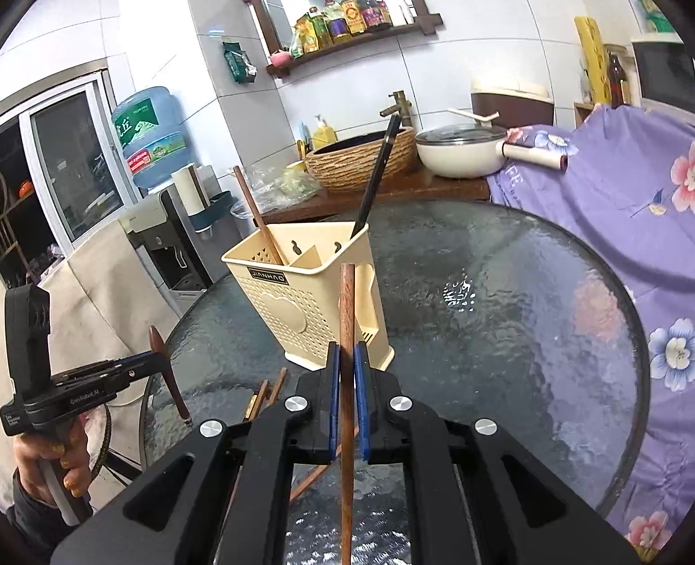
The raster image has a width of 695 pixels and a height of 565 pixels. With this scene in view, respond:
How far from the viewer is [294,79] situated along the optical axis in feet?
3.251

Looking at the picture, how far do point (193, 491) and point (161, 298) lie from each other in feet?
4.294

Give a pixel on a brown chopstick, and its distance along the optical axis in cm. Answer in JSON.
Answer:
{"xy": [347, 312], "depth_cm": 13.5}

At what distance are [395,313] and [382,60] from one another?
105.3cm

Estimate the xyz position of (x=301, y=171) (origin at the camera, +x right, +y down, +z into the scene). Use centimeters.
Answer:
(-17.4, -41.8, 97.6)

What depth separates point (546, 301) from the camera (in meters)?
0.285

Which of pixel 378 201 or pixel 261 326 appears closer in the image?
pixel 261 326

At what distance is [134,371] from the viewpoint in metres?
0.169

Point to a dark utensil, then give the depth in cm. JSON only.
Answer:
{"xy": [379, 177], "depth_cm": 20.0}

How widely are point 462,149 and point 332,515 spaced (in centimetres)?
75.7

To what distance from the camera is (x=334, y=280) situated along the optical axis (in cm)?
19.7

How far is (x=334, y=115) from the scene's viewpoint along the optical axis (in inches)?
41.74

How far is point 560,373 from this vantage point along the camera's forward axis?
207mm

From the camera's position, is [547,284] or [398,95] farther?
[398,95]

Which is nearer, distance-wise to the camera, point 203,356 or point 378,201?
point 203,356

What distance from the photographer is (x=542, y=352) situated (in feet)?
0.772

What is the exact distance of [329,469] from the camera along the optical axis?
0.211 m

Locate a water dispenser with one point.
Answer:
(166, 222)

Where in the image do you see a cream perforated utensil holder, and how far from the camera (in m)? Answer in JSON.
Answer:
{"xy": [300, 298], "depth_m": 0.217}

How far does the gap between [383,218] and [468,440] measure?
0.597 meters

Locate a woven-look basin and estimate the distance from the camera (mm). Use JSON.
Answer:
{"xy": [363, 159], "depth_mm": 743}

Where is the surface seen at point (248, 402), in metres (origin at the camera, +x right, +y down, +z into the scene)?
(-0.120, 0.147, 0.300)

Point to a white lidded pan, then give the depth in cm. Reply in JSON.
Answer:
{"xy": [462, 154], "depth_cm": 61.7}
